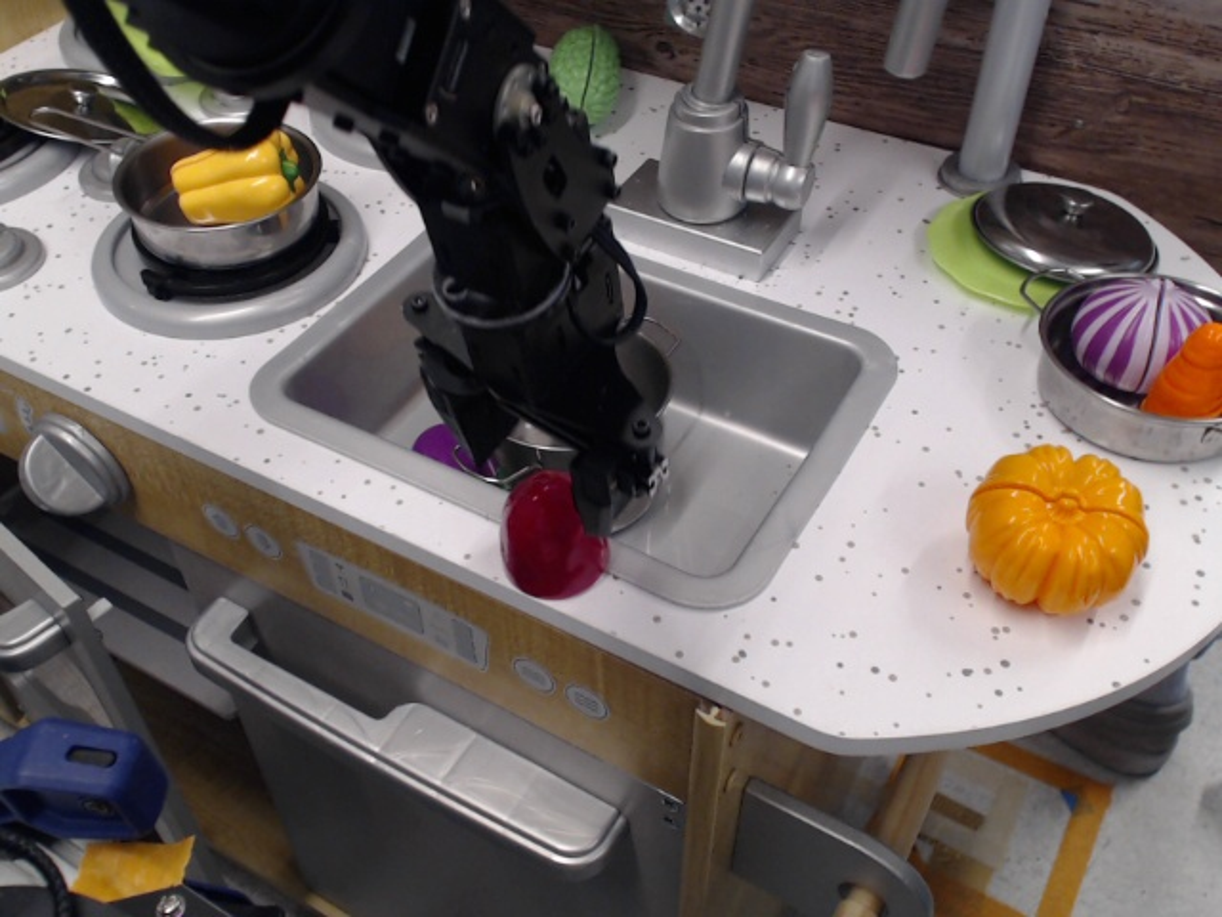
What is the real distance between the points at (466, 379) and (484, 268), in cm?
8.7
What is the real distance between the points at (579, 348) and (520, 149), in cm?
10.0
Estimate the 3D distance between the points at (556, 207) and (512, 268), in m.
0.021
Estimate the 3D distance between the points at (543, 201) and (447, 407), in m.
0.128
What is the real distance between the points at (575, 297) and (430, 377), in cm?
7.2
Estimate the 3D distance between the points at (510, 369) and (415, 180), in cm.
6.6
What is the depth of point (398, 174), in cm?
30.0
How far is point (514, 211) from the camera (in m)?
0.295
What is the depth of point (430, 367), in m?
0.389
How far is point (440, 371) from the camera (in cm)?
38.8
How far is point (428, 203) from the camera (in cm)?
29.9
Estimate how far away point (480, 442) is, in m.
0.422
